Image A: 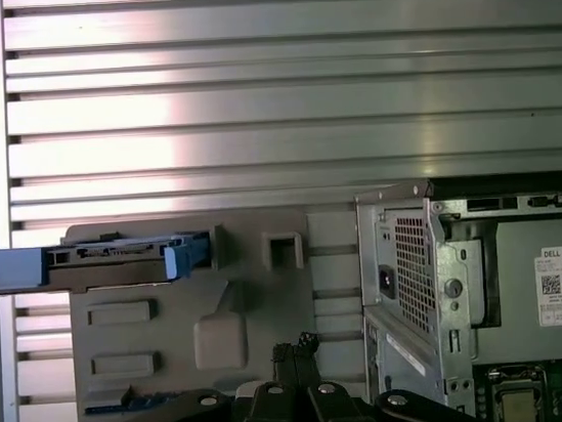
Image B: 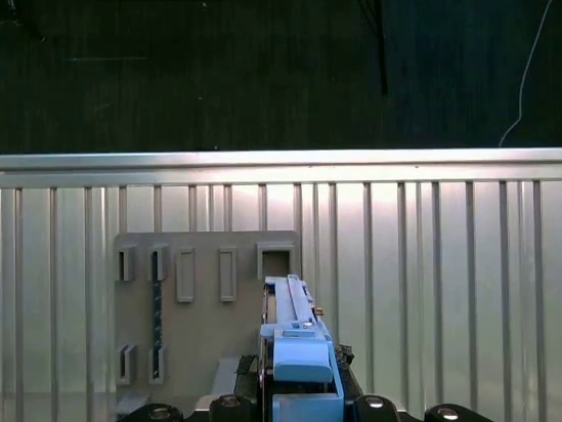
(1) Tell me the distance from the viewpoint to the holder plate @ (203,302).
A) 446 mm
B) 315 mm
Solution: A
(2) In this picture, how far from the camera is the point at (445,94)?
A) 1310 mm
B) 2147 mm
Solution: A
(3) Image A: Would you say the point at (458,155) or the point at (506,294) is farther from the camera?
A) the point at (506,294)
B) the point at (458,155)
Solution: B
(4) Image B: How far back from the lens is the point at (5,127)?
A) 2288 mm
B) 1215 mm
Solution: B
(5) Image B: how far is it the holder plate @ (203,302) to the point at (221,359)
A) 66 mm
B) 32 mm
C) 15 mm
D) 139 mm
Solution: A
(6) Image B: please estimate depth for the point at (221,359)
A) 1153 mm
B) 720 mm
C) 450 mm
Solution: C
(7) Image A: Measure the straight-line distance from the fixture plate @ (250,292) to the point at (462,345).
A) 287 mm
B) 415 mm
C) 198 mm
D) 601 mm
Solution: C
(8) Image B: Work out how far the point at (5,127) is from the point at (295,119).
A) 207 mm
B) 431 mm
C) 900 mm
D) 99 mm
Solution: C
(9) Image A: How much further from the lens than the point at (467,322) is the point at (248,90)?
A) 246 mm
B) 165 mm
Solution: B
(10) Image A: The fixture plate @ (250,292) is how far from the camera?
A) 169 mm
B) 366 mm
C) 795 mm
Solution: B
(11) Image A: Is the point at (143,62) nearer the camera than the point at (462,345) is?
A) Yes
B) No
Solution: B
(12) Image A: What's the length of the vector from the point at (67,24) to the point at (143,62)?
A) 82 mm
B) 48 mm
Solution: A
